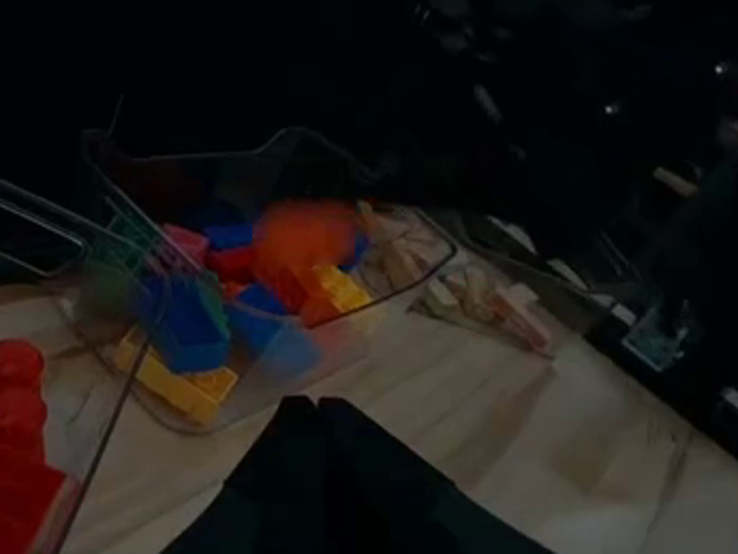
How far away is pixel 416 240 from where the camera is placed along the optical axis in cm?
73.4

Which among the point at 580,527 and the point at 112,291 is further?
the point at 580,527

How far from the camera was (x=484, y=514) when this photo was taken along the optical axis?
6.8 cm

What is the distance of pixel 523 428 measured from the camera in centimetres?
60.6

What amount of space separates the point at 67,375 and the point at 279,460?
347 millimetres

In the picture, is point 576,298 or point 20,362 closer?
point 20,362

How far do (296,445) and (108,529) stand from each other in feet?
0.929

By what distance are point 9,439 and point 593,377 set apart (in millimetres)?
617

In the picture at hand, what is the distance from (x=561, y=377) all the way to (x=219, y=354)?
17.00 inches

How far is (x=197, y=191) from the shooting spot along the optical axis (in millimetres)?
511

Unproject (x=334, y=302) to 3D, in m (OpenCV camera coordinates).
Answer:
(-0.026, 0.019, 0.509)

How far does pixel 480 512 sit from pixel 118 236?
34.2 centimetres

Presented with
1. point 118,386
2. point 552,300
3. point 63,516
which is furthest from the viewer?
point 552,300

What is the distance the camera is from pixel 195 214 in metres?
0.522

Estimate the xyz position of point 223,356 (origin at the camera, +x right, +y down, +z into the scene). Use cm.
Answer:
(-8.6, 4.7, 39.9)

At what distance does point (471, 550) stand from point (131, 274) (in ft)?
1.201

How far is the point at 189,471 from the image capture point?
377mm

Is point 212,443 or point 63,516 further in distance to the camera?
point 212,443

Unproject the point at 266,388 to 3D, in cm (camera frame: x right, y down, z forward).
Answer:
(-6.8, 7.3, 45.0)

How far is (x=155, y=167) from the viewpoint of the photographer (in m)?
0.455

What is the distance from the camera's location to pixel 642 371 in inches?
32.38

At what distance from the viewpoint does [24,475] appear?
0.898 feet

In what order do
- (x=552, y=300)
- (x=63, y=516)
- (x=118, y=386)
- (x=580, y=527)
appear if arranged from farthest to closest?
(x=552, y=300) > (x=580, y=527) > (x=118, y=386) > (x=63, y=516)
